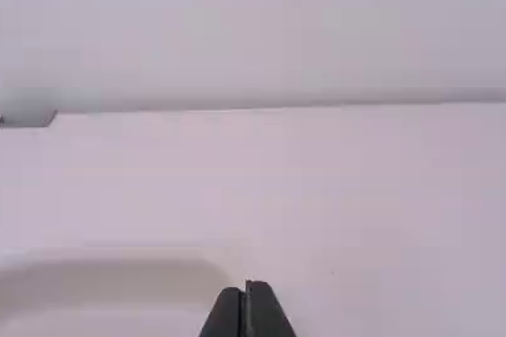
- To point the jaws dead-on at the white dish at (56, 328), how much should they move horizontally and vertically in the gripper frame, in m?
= left: 0.123; down: 0.179
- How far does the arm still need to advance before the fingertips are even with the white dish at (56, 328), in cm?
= 15.8
